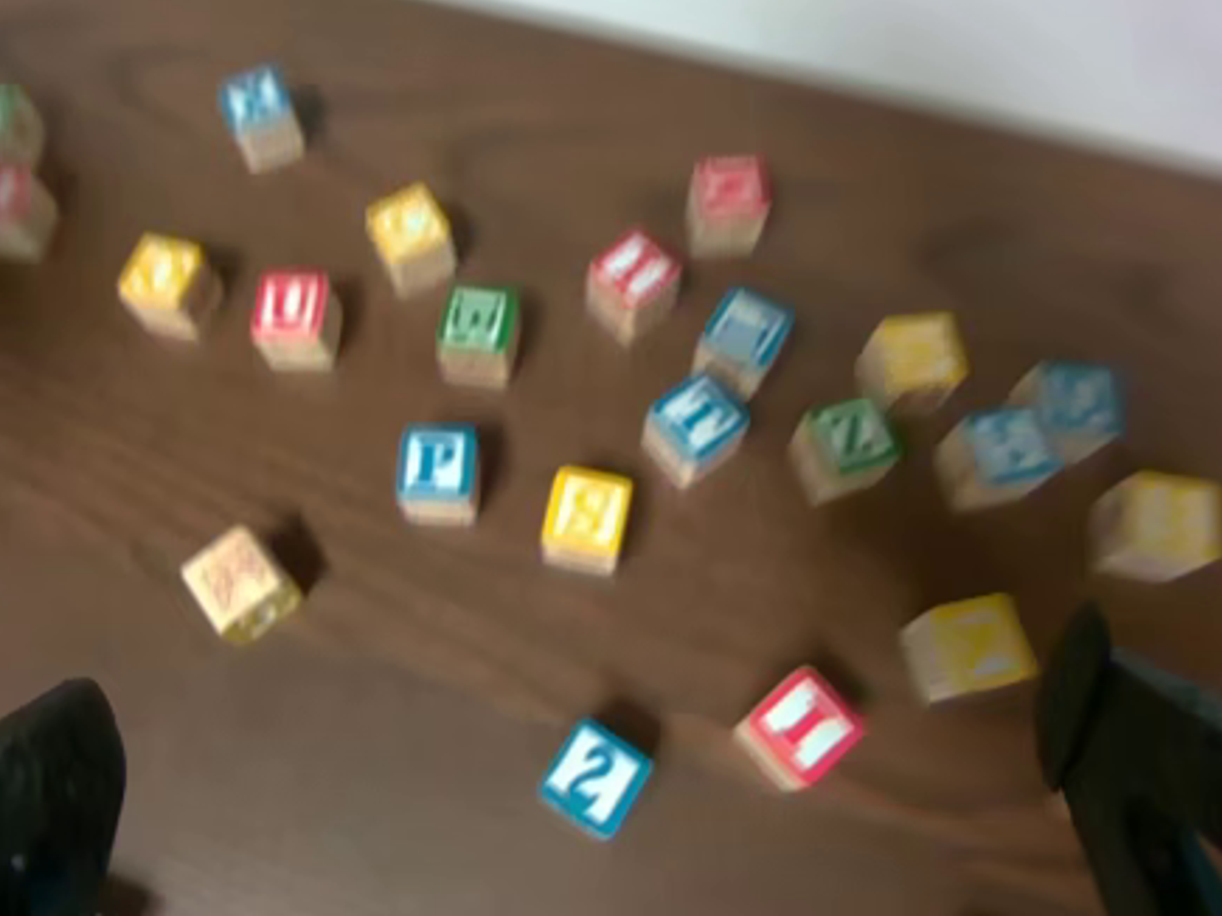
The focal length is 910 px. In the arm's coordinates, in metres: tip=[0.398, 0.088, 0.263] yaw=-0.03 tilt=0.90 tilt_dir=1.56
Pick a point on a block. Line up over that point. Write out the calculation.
Block: at (599, 774)
Going straight down, the gripper lands at: (584, 832)
Offset right in the picture ≈ 0.005 m
Offset up in the picture ≈ 0.018 m
Picture right, in the arm's axes = (cos(yaw), sin(yaw)) = (cos(-0.03), sin(-0.03)) = (1.000, -0.030)
Picture up, in the arm's axes = (-sin(yaw), cos(yaw)) = (0.030, 1.000)
Move = offset right * picture right + offset up * picture up = 0.005 * (1.000, -0.030) + 0.018 * (0.030, 1.000) = (0.006, 0.018) m
Target = tip + move = (0.398, 0.088) + (0.006, 0.018) = (0.404, 0.106) m
Length of the move = sqrt(0.006^2 + 0.018^2) = 0.019 m
Already lined up (within 0.02 m)? 0.019 < 0.02, so yes
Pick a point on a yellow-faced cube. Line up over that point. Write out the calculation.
Yellow-faced cube: at (1161, 512)
Going straight down, the gripper lands at: (584, 832)
Offset right in the picture ≈ 0.224 m
Offset up in the picture ≈ 0.113 m
Picture right, in the arm's axes = (cos(yaw), sin(yaw)) = (cos(-0.03), sin(-0.03)) = (1.000, -0.030)
Picture up, in the arm's axes = (-sin(yaw), cos(yaw)) = (0.030, 1.000)
Move = offset right * picture right + offset up * picture up = 0.224 * (1.000, -0.030) + 0.113 * (0.030, 1.000) = (0.227, 0.106) m
Target = tip + move = (0.398, 0.088) + (0.227, 0.106) = (0.625, 0.194) m
Length of the move = sqrt(0.227^2 + 0.106^2) = 0.251 m
Already lined up (within 0.02 m)? 0.251 >= 0.02, so no
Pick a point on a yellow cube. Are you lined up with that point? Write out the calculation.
Yellow cube: at (591, 495)
Going straight down, the gripper lands at: (584, 832)
Offset right in the picture ≈ 0.003 m
Offset up in the picture ≈ 0.120 m
Picture right, in the arm's axes = (cos(yaw), sin(yaw)) = (cos(-0.03), sin(-0.03)) = (1.000, -0.030)
Picture up, in the arm's axes = (-sin(yaw), cos(yaw)) = (0.030, 1.000)
Move = offset right * picture right + offset up * picture up = 0.003 * (1.000, -0.030) + 0.120 * (0.030, 1.000) = (0.007, 0.120) m
Target = tip + move = (0.398, 0.088) + (0.007, 0.120) = (0.405, 0.208) m
Length of the move = sqrt(0.007^2 + 0.120^2) = 0.120 m
Lined up (within 0.02 m)? 0.120 >= 0.02, so no
